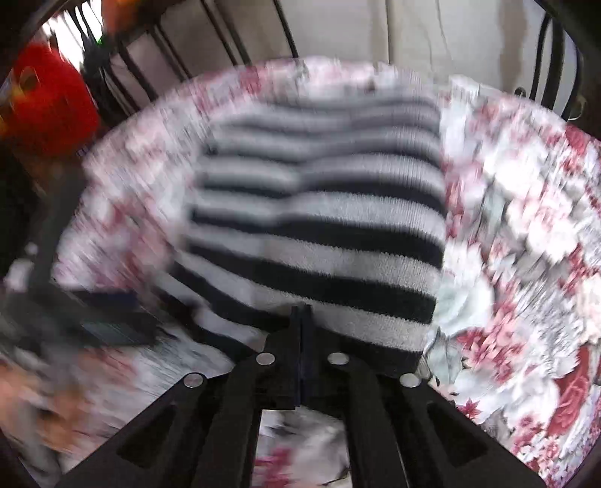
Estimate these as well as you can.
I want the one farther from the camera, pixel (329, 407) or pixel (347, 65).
That would be pixel (347, 65).
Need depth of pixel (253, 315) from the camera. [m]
Roughly 0.133 m.
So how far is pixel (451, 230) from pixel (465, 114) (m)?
About 0.157 m, straight-line.
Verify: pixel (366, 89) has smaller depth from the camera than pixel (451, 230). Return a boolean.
False
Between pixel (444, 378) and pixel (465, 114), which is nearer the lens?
Pixel (444, 378) is closer.
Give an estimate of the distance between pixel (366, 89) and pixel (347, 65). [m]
My estimate is 0.087 m.
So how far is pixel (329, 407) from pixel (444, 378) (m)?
Estimated: 0.101 m.
